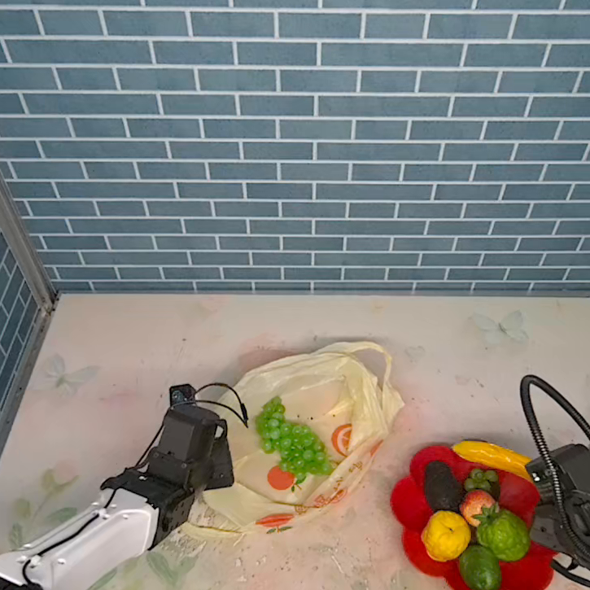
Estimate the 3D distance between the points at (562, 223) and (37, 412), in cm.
103.4
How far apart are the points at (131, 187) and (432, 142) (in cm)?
53.5
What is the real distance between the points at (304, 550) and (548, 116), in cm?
78.9
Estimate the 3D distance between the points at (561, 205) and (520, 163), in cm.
13.5
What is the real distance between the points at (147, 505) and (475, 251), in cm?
83.7
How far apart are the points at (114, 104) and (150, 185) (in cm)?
15.4
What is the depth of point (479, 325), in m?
1.19
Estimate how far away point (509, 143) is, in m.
1.01
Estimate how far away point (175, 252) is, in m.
1.19
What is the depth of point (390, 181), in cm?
106.2
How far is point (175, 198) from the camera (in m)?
1.10
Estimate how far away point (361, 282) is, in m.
1.26
